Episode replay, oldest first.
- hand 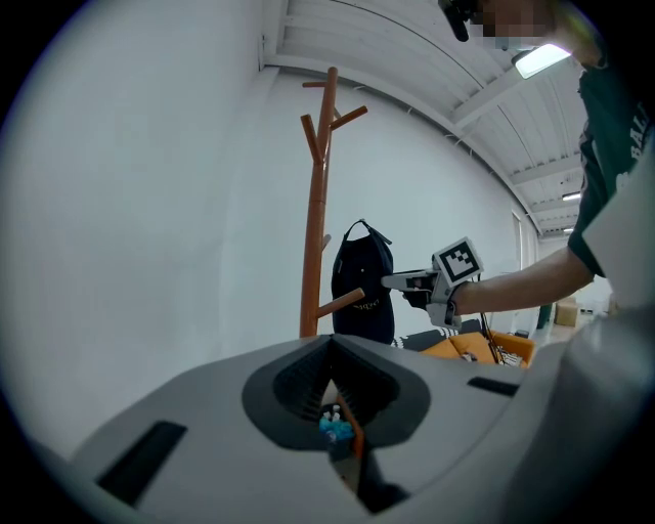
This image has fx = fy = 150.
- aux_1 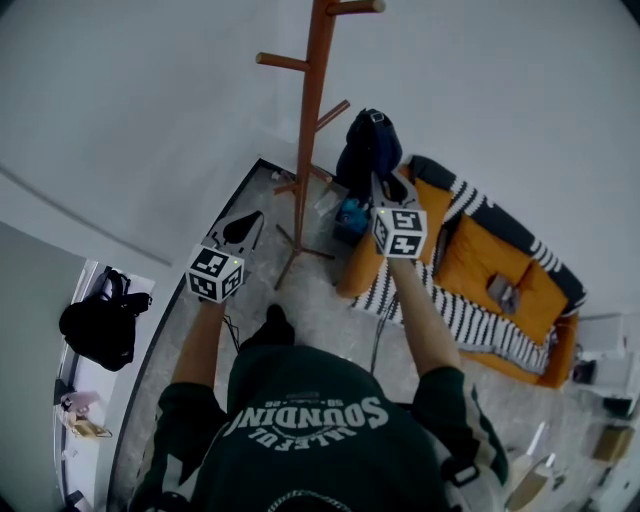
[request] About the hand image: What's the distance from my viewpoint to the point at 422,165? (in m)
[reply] approximately 1.01 m
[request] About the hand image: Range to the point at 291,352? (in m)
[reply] approximately 0.08 m
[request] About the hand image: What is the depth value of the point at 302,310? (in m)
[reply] approximately 0.25 m
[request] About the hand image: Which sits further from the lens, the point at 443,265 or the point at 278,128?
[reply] the point at 278,128
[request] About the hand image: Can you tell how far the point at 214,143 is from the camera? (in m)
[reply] approximately 0.58 m
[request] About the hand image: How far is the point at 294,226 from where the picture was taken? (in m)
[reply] approximately 0.74 m
